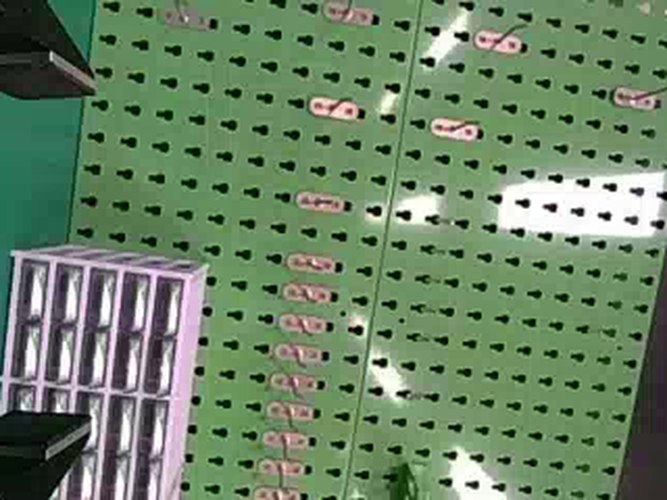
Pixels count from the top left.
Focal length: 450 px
- What is the distance between the camera and the surface at (190,413)? Report lengths in inches. Just the number.
= 28.4
- I'd like the distance from the camera to the surface at (595,178). Report lengths in inches. Just the number.
= 30.9
- Estimate the camera's range to the surface at (51,209). Report lengths in inches. Just the number.
= 24.0
- From where this photo was taken, how far away is the surface at (73,209)? Report lengths in inches. Just the number.
= 26.5
- Measure how far the surface at (586,242) and the surface at (236,223) are from each other. Report lengths in inches. Just the number.
= 23.3
- From this vantage point, how far off is the surface at (586,242)? Report lengths in inches. Just the number.
= 31.2
